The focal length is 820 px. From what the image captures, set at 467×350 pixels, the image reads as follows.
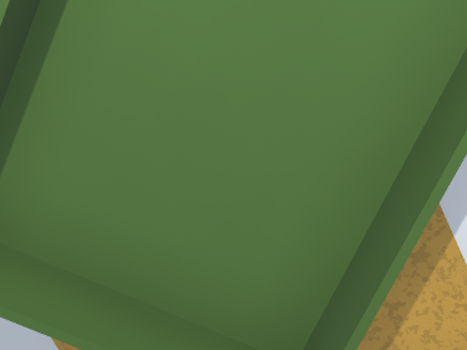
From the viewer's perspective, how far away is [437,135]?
361 mm

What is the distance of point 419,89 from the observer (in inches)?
15.00

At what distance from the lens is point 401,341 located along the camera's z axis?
42.2 centimetres

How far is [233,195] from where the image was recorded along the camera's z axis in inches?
15.67

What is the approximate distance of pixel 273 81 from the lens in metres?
0.382

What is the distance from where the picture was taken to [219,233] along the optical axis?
40.4 centimetres

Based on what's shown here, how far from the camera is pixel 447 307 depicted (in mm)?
416

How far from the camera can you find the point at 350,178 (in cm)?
39.4
